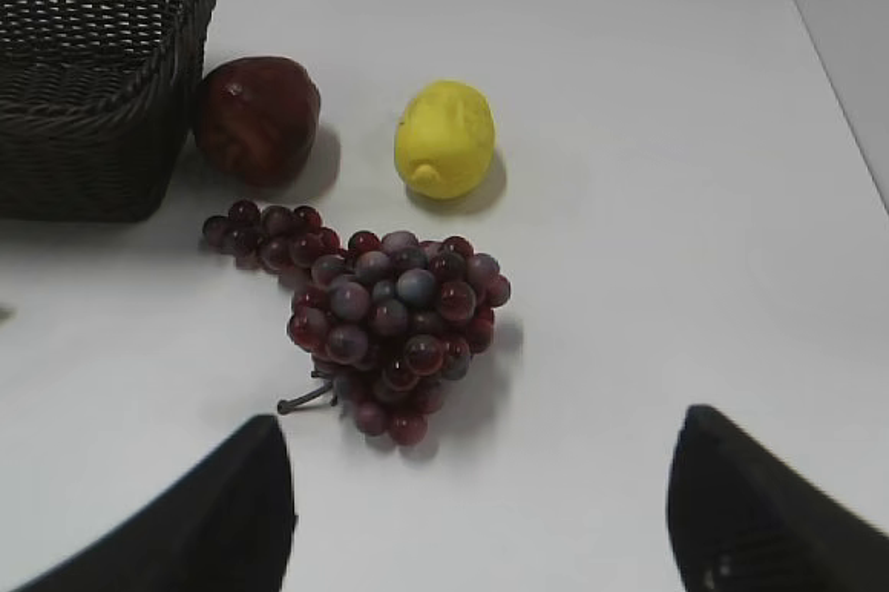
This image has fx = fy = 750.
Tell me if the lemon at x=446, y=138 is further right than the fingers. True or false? false
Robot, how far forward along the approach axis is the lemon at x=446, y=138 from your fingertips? Something like 34.7 cm.
